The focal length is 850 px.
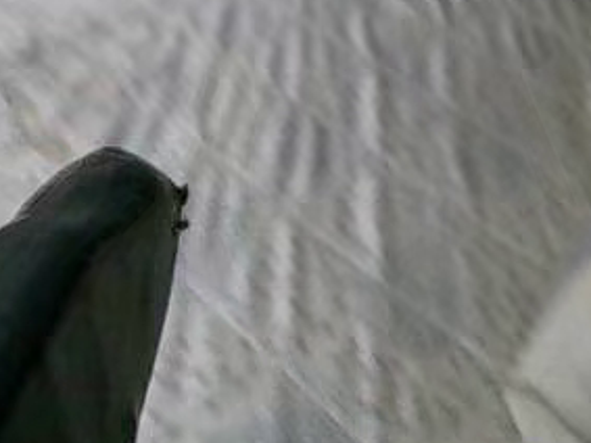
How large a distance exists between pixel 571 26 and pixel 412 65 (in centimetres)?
19.5

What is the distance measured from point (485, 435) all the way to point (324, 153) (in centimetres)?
27.4

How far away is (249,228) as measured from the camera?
632 millimetres

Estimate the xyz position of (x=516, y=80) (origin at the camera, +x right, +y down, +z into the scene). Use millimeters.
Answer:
(207, -131, 777)

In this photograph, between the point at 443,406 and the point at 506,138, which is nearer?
the point at 443,406

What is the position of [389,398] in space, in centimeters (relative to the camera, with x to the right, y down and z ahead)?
(5.9, 10.9, 53.1)

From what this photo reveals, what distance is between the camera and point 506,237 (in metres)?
0.630

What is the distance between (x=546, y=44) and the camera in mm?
823

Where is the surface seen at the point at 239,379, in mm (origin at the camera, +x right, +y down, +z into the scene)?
(-33, 97, 540)

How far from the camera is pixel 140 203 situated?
0.288ft

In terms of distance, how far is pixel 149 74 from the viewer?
2.517 ft

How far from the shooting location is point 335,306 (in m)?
0.582

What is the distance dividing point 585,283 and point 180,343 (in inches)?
10.04

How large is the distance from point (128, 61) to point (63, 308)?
736 mm

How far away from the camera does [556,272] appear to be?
1.986 ft

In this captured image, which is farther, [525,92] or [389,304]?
[525,92]

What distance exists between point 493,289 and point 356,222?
114 millimetres

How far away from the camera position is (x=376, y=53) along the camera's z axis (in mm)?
800

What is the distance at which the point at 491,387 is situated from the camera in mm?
537

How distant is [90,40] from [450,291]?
422mm

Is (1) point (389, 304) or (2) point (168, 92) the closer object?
(1) point (389, 304)
